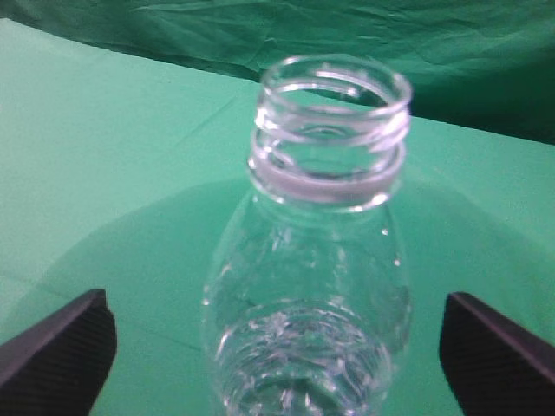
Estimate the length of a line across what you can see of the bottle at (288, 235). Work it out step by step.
Actual span ≈ 12.6 cm
Opposite edges: (223, 235), (396, 235)
Span in pixels = 396 - 223 = 173 px
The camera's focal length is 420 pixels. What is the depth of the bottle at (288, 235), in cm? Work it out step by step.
Depth = focal length × actual span / span in pixels = 420 × 12.6 / 173 = 30.6 cm
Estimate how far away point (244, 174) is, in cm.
36.9
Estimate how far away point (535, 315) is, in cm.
25.9
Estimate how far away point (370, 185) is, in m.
0.361
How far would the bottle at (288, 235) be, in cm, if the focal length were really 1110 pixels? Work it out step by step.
Depth = focal length × actual span / span in pixels = 1110 × 12.6 / 173 = 80.8 cm
